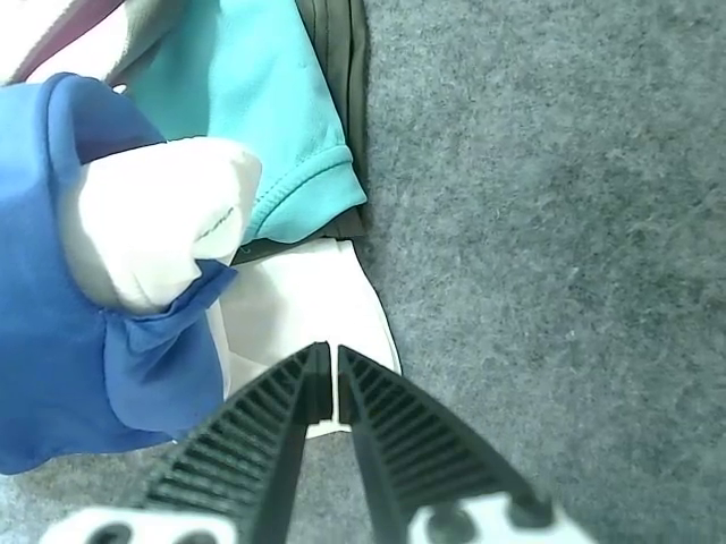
The z-distance from the camera to the spot at pixel x=372, y=129 is 0.26m.
As the crow flies, the spot at pixel x=23, y=269 to the spot at pixel x=437, y=396 is 0.19m.
In this photo, of the spot at pixel x=23, y=269 and the spot at pixel x=152, y=320, the one closer to the camera is the spot at pixel x=23, y=269.
The spot at pixel x=241, y=151 is at a depth of 0.14m.
The depth of the spot at pixel x=693, y=317 is 0.25m.
The distance between the camera and the spot at pixel x=437, y=396 comes out to 0.26m.
